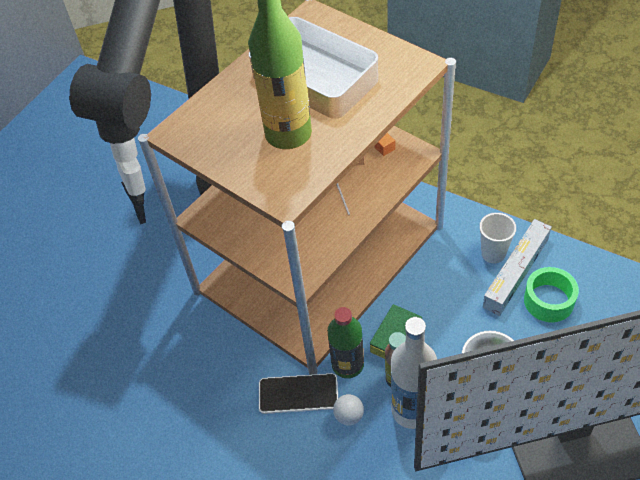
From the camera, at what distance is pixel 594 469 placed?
4.681 feet

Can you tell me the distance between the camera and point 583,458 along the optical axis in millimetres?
1440

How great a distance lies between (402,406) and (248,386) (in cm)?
31.0

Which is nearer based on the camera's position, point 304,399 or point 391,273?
point 304,399

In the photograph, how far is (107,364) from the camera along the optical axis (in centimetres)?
162.9

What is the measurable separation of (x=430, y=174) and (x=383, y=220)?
5.294ft

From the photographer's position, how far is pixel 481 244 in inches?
66.18

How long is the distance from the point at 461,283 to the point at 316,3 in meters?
0.617

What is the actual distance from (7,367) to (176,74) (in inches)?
82.08

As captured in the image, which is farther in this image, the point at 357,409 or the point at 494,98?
the point at 494,98

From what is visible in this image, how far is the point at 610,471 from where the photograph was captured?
1423mm

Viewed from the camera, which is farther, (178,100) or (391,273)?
(178,100)

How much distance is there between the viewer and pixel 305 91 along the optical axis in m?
1.243

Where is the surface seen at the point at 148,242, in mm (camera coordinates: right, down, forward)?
(-371, 5, 1801)

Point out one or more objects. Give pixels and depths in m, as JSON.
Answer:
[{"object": "cube", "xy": [385, 145], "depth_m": 1.559}]

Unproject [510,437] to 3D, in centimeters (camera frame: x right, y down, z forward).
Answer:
(31.0, 32.1, 135.4)

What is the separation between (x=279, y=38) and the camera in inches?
45.05

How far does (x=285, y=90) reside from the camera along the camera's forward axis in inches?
47.51
